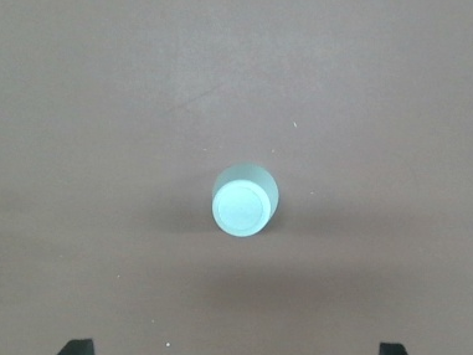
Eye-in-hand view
Prompt: how much further forward from the gripper tips to the light blue cup
I need it in millimeters. Number only.
Response: 302

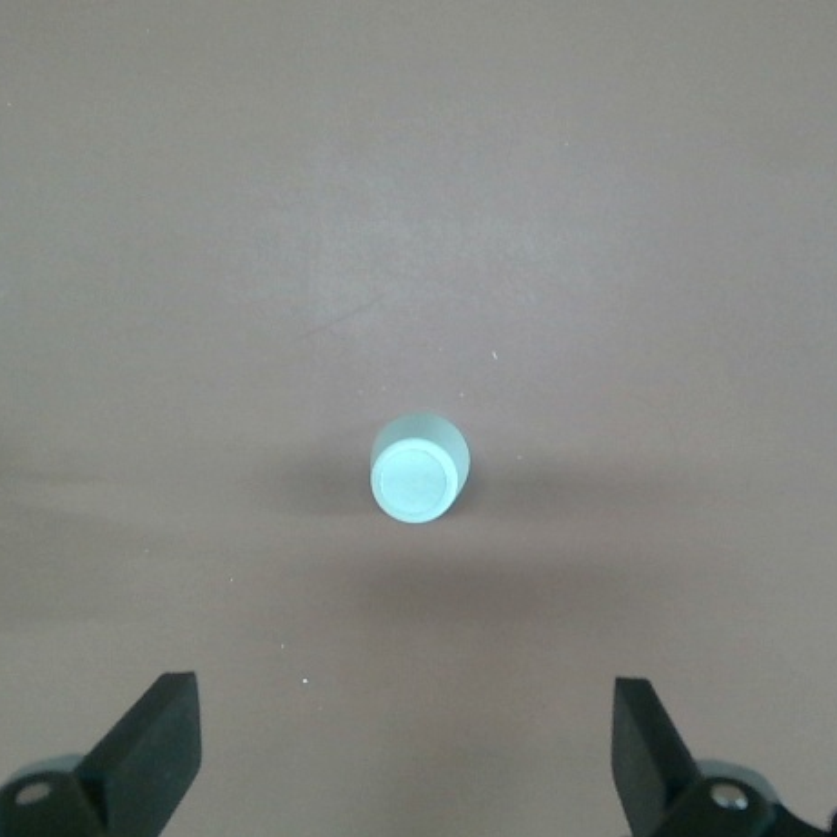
Prompt: how much further forward from the gripper tips to the light blue cup
I need it in millimeters. Number only.
Response: 293

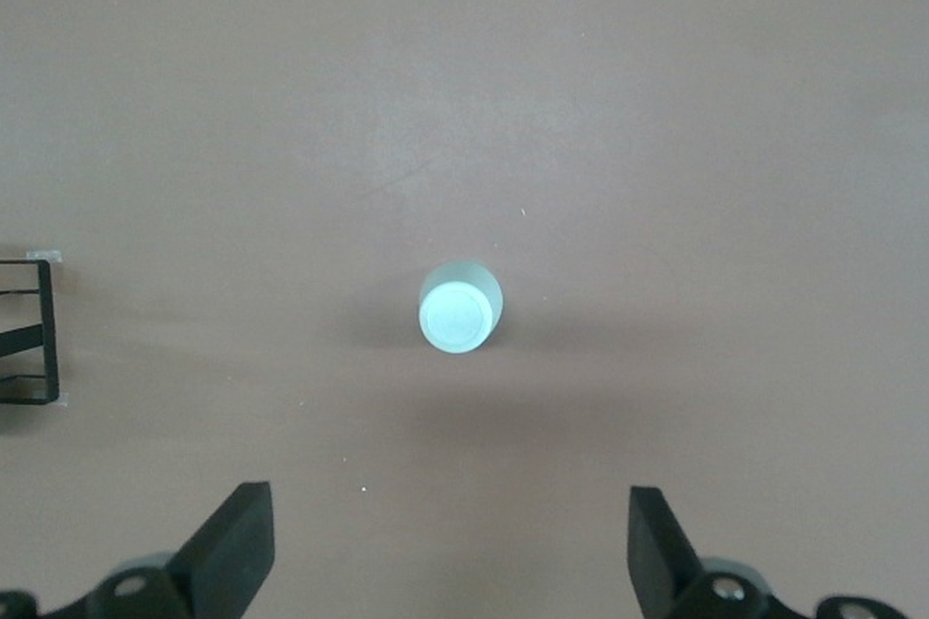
Prompt: how much further forward from the gripper tips to the light blue cup
I need it in millimeters. Number only.
Response: 302

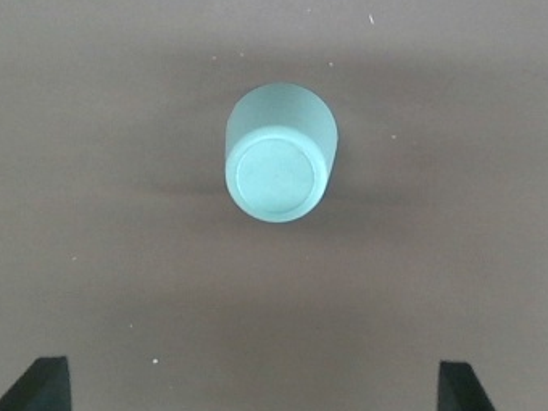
Prompt: how much further forward from the gripper tips to the light blue cup
I need it in millimeters. Number only.
Response: 181

